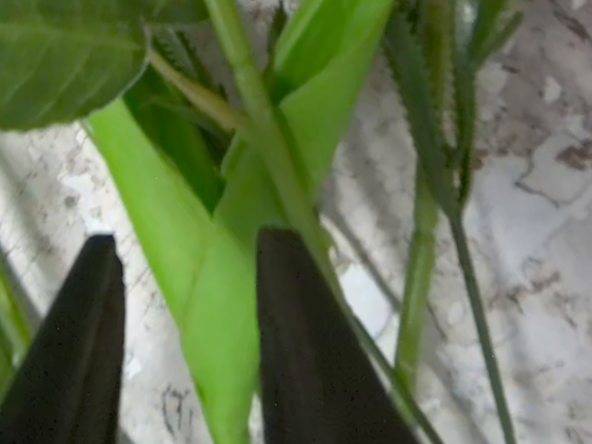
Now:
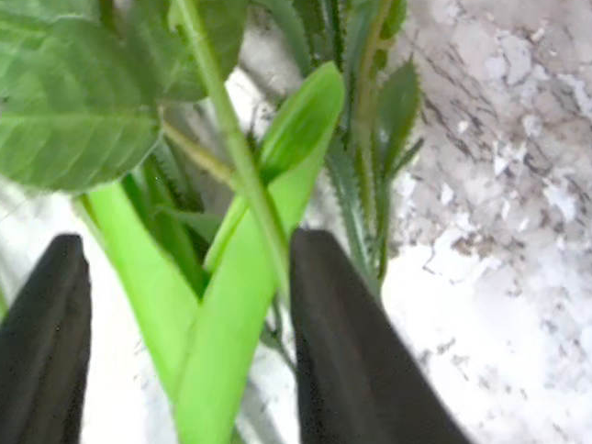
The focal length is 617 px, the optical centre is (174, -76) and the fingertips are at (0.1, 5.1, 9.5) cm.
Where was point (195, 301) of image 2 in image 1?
[204, 216]
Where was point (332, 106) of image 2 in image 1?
out of view
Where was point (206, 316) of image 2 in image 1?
[215, 235]
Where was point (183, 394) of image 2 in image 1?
[192, 325]
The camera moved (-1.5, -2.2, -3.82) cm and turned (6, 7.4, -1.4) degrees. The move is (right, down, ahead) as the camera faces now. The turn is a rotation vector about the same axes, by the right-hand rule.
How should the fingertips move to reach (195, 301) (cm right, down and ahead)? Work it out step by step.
In image 1: (204, 216)
Lens distortion: small
Corrected for the turn = (204, 216) rotated by (-6, -7.4, 1.4) degrees = (115, 300)
Disparity in x = 115 - 195 = -80 px
Pixels from centre = 115 - 174 = -59 px
Depth = (focal length * move right - pixels from centre * move ahead) / disparity = (617 * (-1.5) - (-59) * (-3.82)) / (-80) = (-925.5 - 225.38) / (-80) = -1150.88 / (-80) = 14.4 cm
Right of the camera ~ 0.5 cm
Down from the camera ~ 8.2 cm
From the fingertips = (right, down, depth) - fingertips = (0.5, 8.2, 14.4) - (0.1, 5.1, 9.5) = (0.4, 3.1, 4.9) cm
Between the fingers? no
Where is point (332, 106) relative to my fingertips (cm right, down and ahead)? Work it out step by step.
In image 1: out of view, so can't triangulate
Estimated depth ~ 14.4 cm
Right of the camera ~ 3.7 cm
Down from the camera ~ 4.0 cm
From the fingertips = (right, down, depth) - fingertips = (3.7, 4.0, 14.4) - (0.1, 5.1, 9.5) = (3.6, -1.1, 4.9) cm
Between the fingers? no
